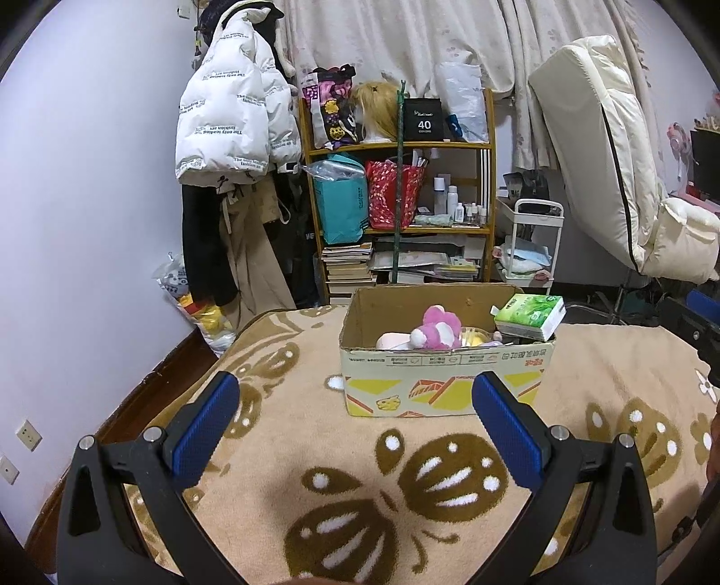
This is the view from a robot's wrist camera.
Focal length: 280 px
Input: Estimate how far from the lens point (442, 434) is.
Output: The depth is 288 mm.
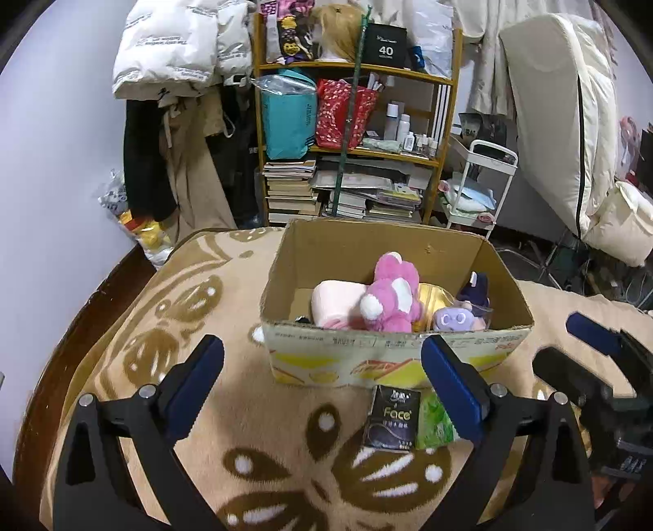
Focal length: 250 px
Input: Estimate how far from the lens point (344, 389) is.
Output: The depth is 239 mm.
